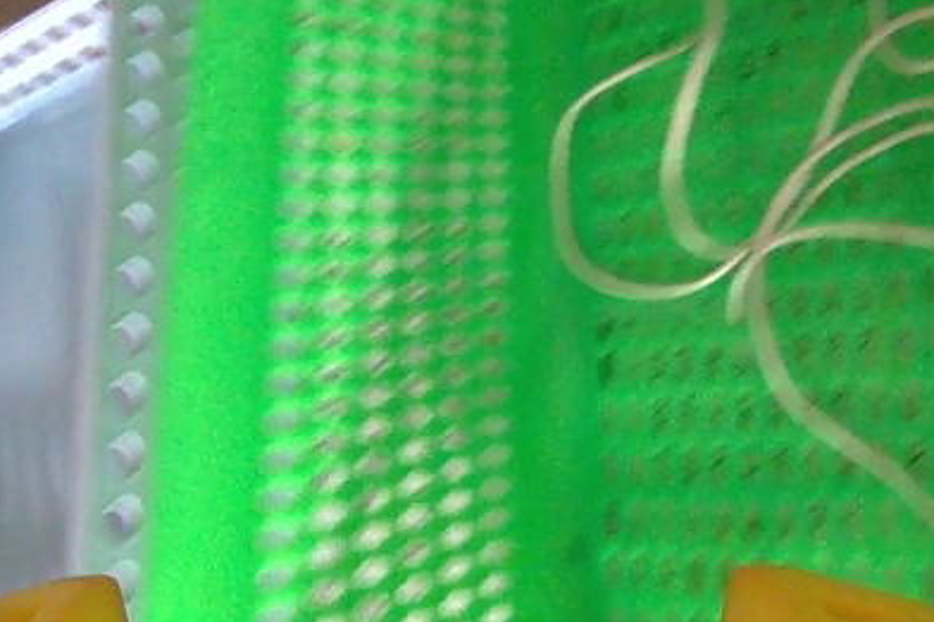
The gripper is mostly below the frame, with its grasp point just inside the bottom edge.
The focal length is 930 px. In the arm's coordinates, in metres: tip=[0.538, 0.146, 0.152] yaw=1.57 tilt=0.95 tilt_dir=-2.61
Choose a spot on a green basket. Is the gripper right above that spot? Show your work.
Green basket: pixel (363, 291)
Where the gripper would land: (779, 601)
Offset right in the image ≈ -0.063 m
Offset up in the image ≈ 0.065 m
Image right, in the arm's axes = (cos(yaw), sin(yaw)) = (cos(1.57), sin(1.57)) = (0.001, 1.000)
Image up, in the arm's axes = (-sin(yaw), cos(yaw)) = (-1.000, 0.001)
Move = offset right × image right + offset up × image up = -0.063 × (0.001, 1.000) + 0.065 × (-1.000, 0.001) = (-0.065, -0.063) m
Goal = tip + move = (0.538, 0.146) + (-0.065, -0.063) = (0.473, 0.083) m
Length of the move = √((-0.065)² + (-0.063)²) = 0.091 m
Lined up (within 0.02 m)? 0.091 ≥ 0.02, so no
